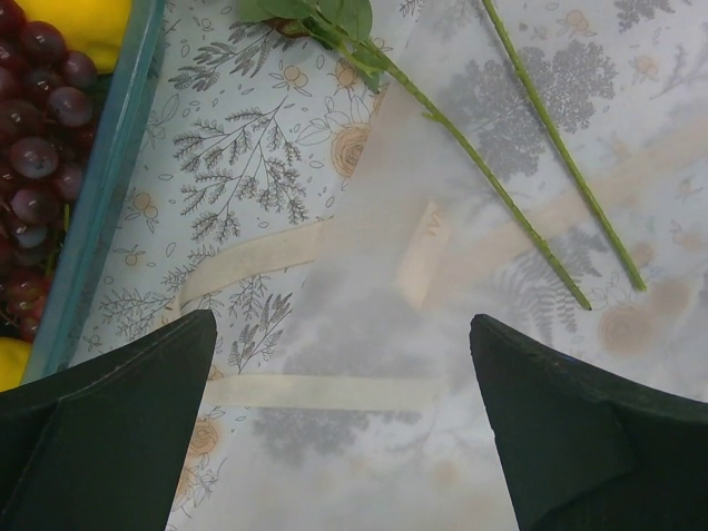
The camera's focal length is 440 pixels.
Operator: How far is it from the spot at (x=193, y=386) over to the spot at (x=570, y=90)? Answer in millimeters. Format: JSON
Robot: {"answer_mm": 317}
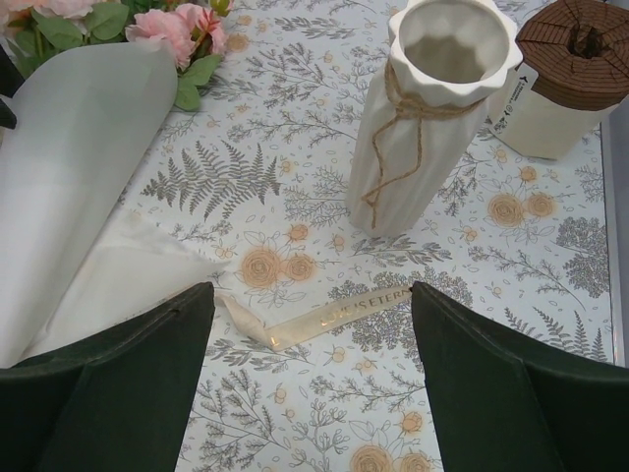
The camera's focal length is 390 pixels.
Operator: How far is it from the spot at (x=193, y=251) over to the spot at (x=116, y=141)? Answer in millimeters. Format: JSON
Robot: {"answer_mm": 139}
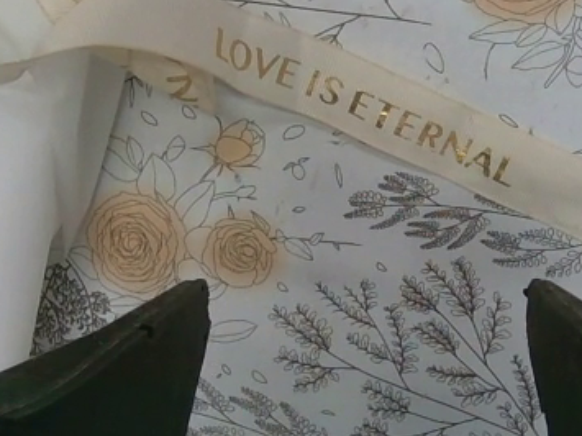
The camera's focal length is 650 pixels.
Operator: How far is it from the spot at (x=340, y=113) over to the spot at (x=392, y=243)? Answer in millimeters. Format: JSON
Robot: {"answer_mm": 49}
